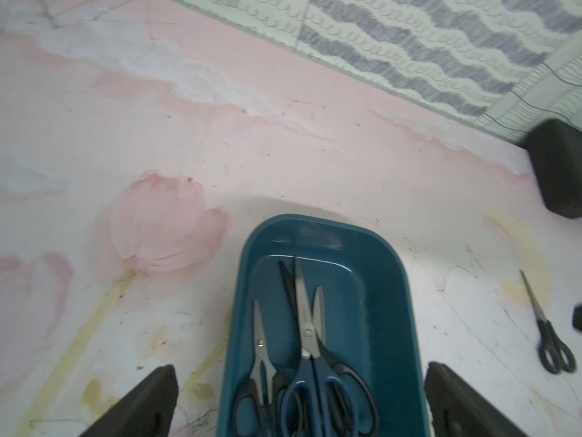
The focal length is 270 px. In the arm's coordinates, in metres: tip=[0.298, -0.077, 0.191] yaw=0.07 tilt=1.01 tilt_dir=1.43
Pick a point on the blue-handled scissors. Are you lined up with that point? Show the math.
Blue-handled scissors: at (315, 375)
Spot straight below the gripper: (241, 384)
Error right in the image ≈ 0.064 m
Error up in the image ≈ 0.007 m
Image right, in the arm's axes = (cos(yaw), sin(yaw)) = (cos(0.07), sin(0.07)) = (0.998, 0.070)
Image up, in the arm's axes = (-sin(yaw), cos(yaw)) = (-0.070, 0.998)
Move = error right × image right + error up × image up = 0.064 × (0.998, 0.070) + 0.007 × (-0.070, 0.998) = (0.063, 0.011) m
Target = tip + move = (0.298, -0.077) + (0.063, 0.011) = (0.361, -0.066) m
Length of the move = √(0.063² + 0.011²) = 0.064 m
Lined up (within 0.02 m)? 0.064 ≥ 0.02, so no
